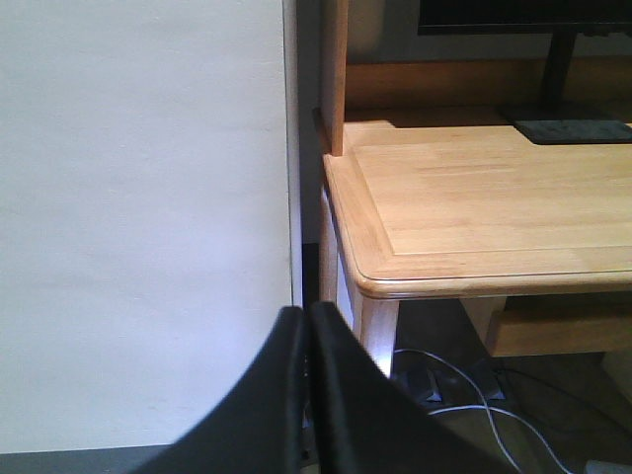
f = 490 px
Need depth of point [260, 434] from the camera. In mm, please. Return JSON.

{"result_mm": 67}

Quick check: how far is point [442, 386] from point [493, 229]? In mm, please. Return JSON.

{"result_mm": 885}

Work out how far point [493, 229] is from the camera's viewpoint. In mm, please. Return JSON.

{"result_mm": 531}

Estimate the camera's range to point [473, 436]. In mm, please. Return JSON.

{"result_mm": 1139}

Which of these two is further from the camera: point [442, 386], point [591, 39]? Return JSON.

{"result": "point [442, 386]"}

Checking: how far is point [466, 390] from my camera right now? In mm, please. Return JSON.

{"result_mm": 1276}

